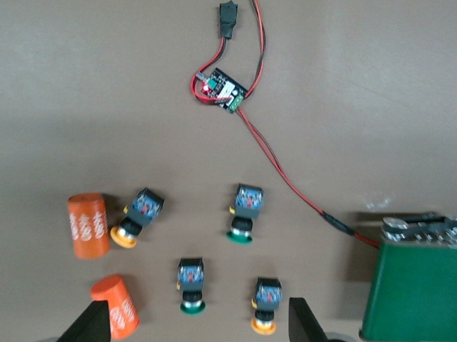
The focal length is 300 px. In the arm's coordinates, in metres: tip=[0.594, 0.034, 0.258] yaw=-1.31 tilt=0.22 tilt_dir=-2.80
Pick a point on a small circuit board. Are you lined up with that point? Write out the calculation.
Small circuit board: pixel (220, 86)
Where the gripper would land: (209, 178)
Offset right in the image: about 0.016 m
Offset up in the image: about 0.120 m
Image right, in the arm's axes = (cos(yaw), sin(yaw)) = (cos(-1.31), sin(-1.31)) = (0.258, -0.966)
Image up, in the arm's axes = (-sin(yaw), cos(yaw)) = (0.966, 0.258)
Move = offset right * image right + offset up * image up = 0.016 * (0.258, -0.966) + 0.120 * (0.966, 0.258) = (0.120, 0.016) m
Goal = tip + move = (0.594, 0.034) + (0.120, 0.016) = (0.714, 0.050) m
Length of the move = sqrt(0.120^2 + 0.016^2) = 0.121 m
Lined up (within 0.02 m)? 0.121 >= 0.02, so no
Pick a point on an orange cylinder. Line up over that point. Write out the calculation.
Orange cylinder: pixel (86, 207)
Where the gripper would land: (209, 178)
Offset right in the image: about -0.158 m
Offset up in the image: about -0.024 m
Image right, in the arm's axes = (cos(yaw), sin(yaw)) = (cos(-1.31), sin(-1.31)) = (0.258, -0.966)
Image up, in the arm's axes = (-sin(yaw), cos(yaw)) = (0.966, 0.258)
Move = offset right * image right + offset up * image up = -0.158 * (0.258, -0.966) + (-0.024) * (0.966, 0.258) = (-0.064, 0.146) m
Goal = tip + move = (0.594, 0.034) + (-0.064, 0.146) = (0.530, 0.180) m
Length of the move = sqrt((-0.064)^2 + 0.146^2) = 0.159 m
Lined up before moving (within 0.02 m)? 0.159 >= 0.02, so no
